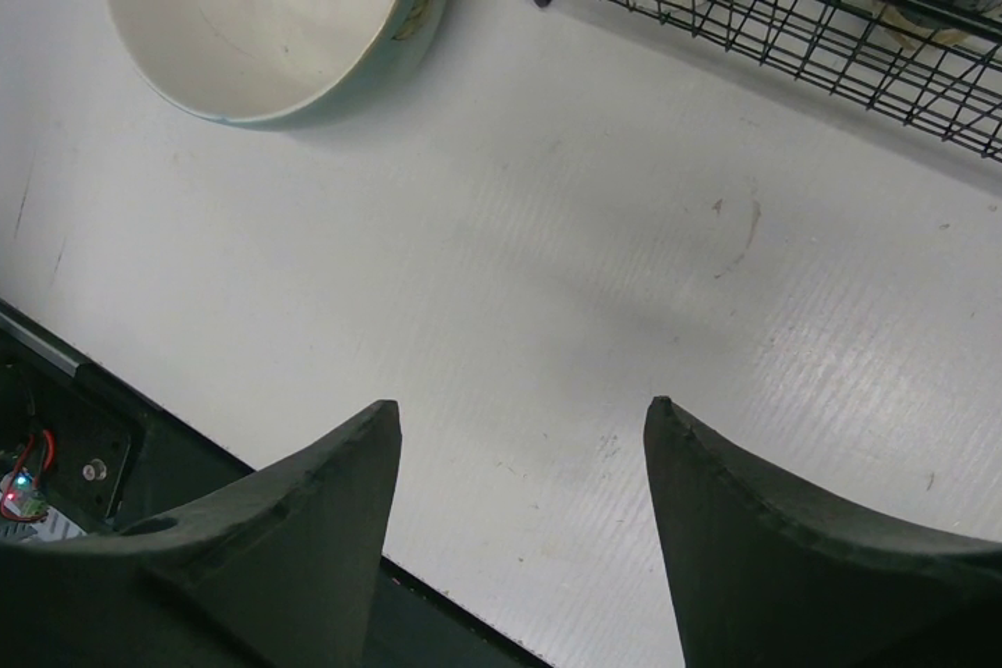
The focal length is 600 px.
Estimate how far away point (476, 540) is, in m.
0.304
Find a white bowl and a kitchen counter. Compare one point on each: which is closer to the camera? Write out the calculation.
White bowl: at (258, 49), depth ≈ 31.6 cm
Kitchen counter: at (633, 251), depth ≈ 27.0 cm
Compare the depths: 27.0 < 31.6
Closer to the camera: kitchen counter
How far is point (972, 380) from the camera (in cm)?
23.5
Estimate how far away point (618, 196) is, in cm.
27.0
